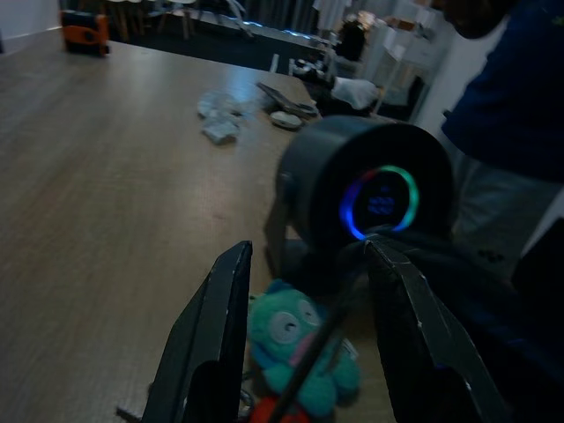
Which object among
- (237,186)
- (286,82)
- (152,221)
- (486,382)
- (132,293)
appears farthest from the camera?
(286,82)

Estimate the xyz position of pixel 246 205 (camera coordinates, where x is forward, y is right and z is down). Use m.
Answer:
(0.483, -0.052, -0.013)

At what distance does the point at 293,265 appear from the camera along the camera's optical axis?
39.7 cm

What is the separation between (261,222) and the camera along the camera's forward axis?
0.458m

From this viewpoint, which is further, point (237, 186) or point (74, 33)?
point (74, 33)

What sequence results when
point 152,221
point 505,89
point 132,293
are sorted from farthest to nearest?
point 505,89 → point 152,221 → point 132,293

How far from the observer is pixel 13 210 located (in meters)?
0.385

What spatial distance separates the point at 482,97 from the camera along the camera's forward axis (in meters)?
0.876

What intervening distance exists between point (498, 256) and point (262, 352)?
0.872 m

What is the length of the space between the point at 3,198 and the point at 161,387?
445mm

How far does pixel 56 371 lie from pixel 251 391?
0.145 m

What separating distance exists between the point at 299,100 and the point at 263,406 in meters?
0.770

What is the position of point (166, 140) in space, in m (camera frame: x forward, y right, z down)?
(0.587, -0.197, -0.124)

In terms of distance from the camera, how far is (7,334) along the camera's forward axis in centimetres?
27.4

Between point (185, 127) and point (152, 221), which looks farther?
point (185, 127)

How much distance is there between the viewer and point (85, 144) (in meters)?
0.525

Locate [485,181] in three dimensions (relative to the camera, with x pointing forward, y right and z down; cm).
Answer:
(89.2, 50.5, -8.5)

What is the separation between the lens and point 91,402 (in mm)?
248

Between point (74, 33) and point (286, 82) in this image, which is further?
point (286, 82)

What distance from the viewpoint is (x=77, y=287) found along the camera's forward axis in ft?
1.054

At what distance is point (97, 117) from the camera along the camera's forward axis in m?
0.602

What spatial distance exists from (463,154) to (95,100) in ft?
2.843

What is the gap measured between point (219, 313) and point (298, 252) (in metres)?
0.342
